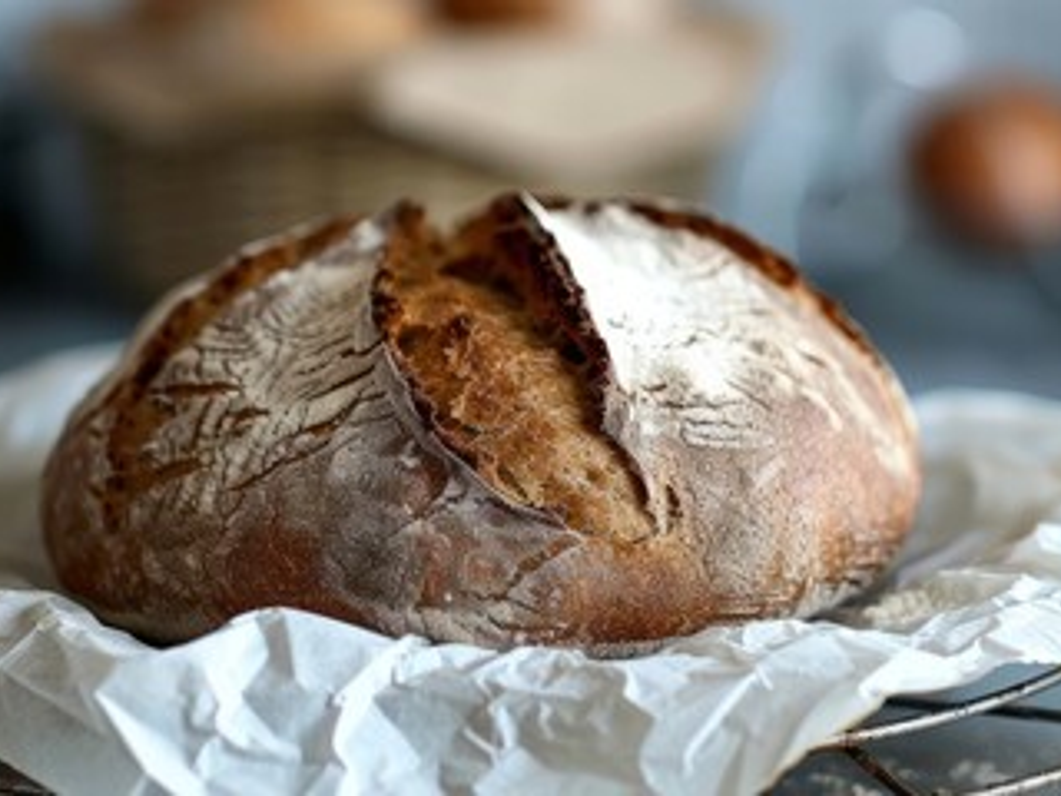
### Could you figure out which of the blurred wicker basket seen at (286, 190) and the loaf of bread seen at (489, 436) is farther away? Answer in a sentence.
Of the blurred wicker basket seen at (286, 190) and the loaf of bread seen at (489, 436), the more distant from the viewpoint is the blurred wicker basket.

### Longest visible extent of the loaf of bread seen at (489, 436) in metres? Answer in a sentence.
The length of the loaf of bread seen at (489, 436) is about 0.22 m.

